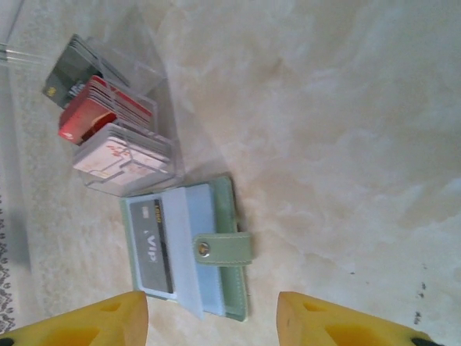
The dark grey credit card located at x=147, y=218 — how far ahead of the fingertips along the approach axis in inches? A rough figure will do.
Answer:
7
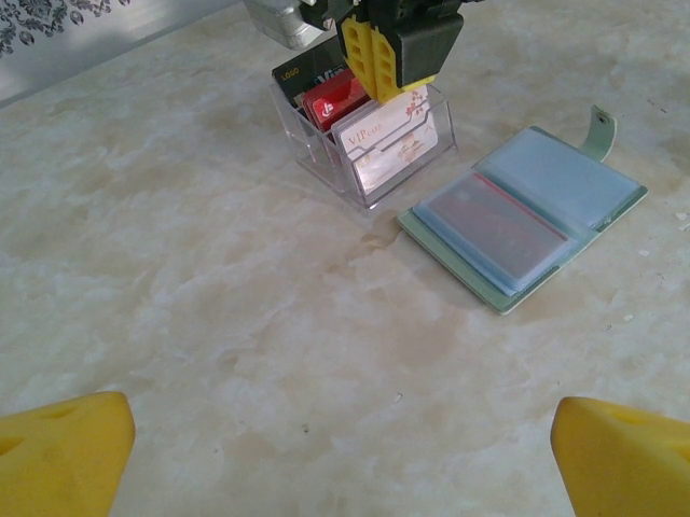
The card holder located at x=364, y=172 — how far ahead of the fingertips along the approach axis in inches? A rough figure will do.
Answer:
10
